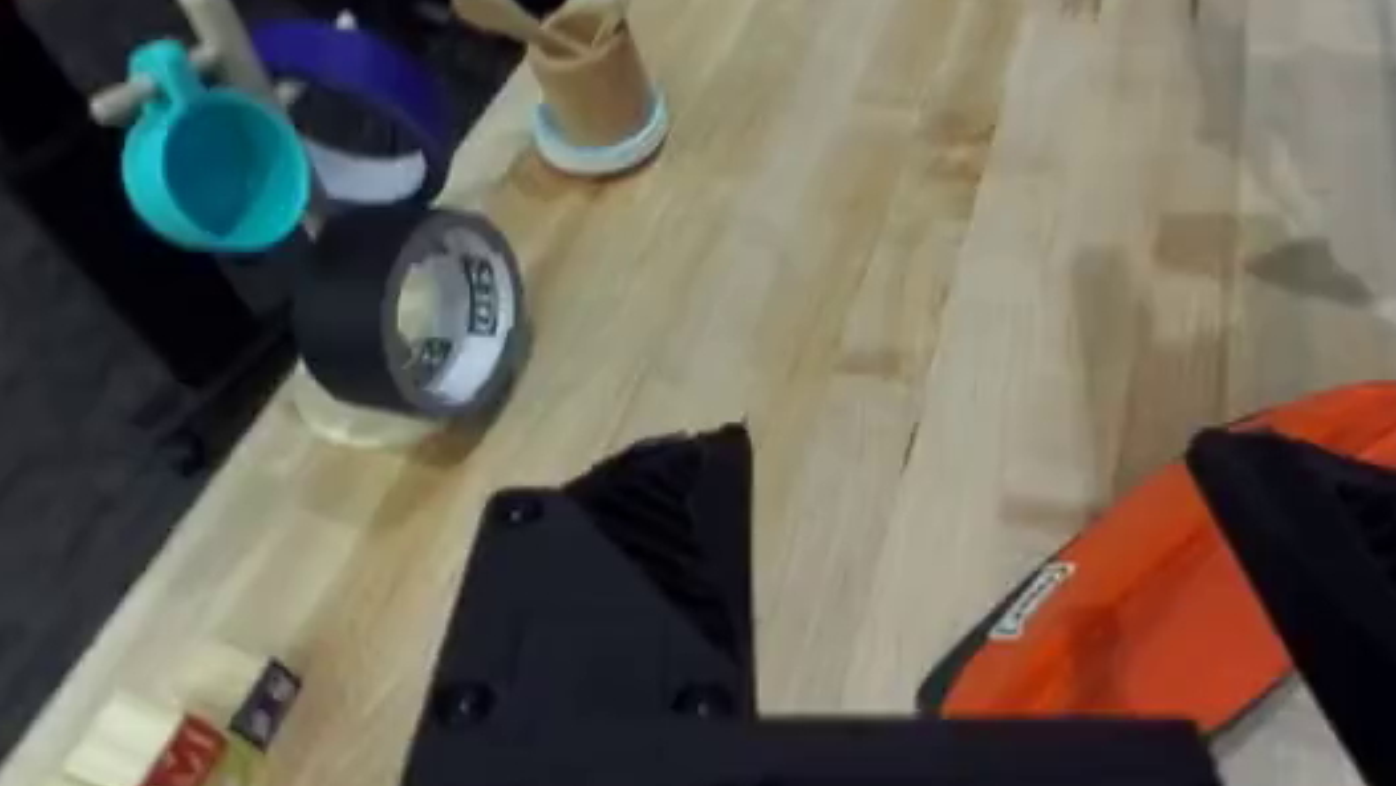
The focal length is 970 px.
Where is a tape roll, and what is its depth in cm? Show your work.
Position in the image: (380, 351)
Opposite edges: (293, 313), (524, 313)
Apparent size = 524 - 293 = 231 px
True size ≈ 10.2 cm
Distance from the camera = focal length × true size / apparent size = 970 × 10.2 / 231 = 42.8 cm
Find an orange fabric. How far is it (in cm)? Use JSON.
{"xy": [1147, 638], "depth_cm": 32.8}
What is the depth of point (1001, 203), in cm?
53.9
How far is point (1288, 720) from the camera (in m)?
0.364
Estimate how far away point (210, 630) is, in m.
0.417
